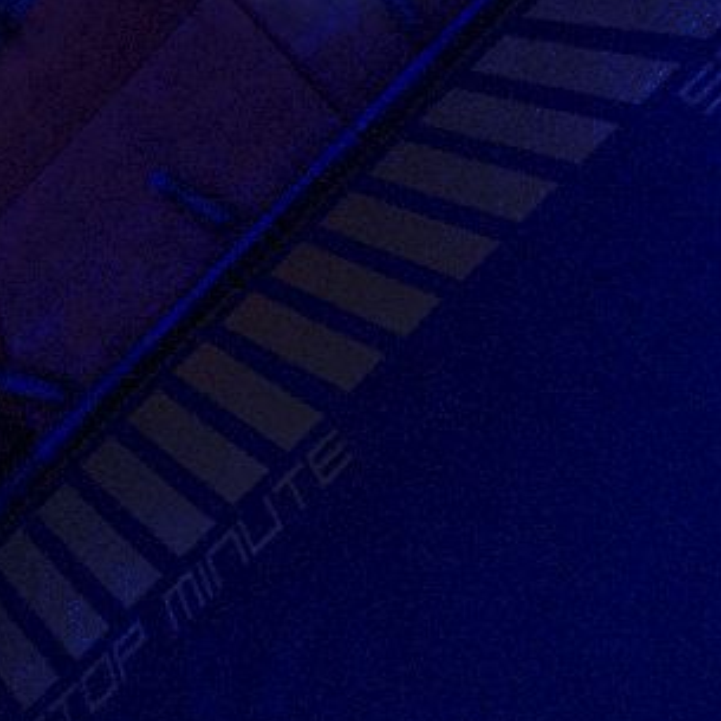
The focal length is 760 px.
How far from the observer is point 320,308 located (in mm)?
7511

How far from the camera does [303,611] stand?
671 centimetres

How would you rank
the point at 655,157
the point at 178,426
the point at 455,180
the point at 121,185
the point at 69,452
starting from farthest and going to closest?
1. the point at 121,185
2. the point at 69,452
3. the point at 178,426
4. the point at 455,180
5. the point at 655,157

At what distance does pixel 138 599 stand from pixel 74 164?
5.77m

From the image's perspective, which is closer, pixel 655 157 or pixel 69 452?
pixel 655 157

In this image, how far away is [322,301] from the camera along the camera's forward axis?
7519 millimetres

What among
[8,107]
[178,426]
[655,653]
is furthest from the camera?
[8,107]

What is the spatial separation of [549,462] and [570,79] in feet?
11.4

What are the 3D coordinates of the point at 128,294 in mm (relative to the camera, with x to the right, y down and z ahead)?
(-2572, -815, 8892)

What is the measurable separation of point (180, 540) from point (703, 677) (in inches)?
187

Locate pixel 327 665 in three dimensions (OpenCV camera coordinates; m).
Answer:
(-0.21, 2.36, 6.45)

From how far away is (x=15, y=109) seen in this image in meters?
11.7

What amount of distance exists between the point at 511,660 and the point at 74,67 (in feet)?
32.8

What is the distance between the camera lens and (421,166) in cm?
728

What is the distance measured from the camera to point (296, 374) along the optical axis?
7450mm

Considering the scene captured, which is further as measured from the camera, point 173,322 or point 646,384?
point 173,322

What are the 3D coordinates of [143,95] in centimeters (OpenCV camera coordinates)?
(-283, -354, 996)

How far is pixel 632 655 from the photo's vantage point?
5168mm

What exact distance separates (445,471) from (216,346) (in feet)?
10.1

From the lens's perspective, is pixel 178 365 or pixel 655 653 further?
pixel 178 365

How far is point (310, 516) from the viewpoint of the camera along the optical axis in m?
6.92

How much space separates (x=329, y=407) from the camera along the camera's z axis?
7.12 meters

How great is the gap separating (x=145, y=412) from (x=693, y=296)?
18.7ft
